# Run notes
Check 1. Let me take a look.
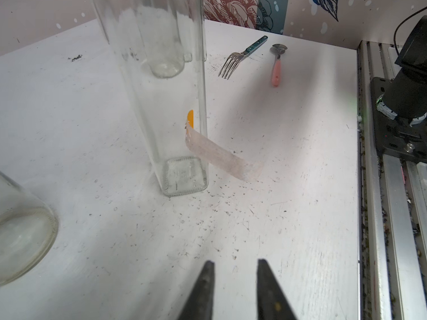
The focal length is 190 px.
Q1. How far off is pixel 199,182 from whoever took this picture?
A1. approx. 9.0in

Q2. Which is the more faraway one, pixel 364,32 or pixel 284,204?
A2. pixel 364,32

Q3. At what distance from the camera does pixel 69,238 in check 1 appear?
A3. approx. 8.2in

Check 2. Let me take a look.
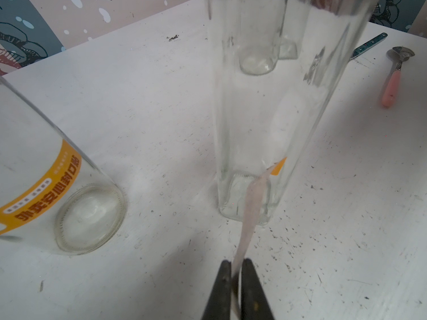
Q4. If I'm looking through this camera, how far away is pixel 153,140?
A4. approx. 10.8in

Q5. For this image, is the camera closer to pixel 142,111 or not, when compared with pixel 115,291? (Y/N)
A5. N

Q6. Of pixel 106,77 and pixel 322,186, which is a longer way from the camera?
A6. pixel 106,77

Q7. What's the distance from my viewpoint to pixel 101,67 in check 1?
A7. approx. 16.6in

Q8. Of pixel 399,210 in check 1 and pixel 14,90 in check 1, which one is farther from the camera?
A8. pixel 14,90 in check 1

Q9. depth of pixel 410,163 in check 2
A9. approx. 8.0in

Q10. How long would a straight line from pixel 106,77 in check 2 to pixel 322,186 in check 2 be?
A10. approx. 15.7in

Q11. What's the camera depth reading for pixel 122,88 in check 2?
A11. approx. 13.8in

